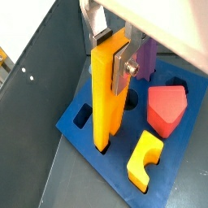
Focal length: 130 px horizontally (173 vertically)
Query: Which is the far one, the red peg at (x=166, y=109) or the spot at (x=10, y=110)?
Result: the spot at (x=10, y=110)
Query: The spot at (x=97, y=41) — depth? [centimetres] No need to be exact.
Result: 13 centimetres
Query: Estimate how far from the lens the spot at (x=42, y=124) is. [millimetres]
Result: 288 millimetres
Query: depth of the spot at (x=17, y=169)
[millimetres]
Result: 239 millimetres
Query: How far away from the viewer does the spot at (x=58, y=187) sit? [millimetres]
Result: 275 millimetres
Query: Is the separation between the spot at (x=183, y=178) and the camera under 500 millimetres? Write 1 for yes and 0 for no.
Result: 1
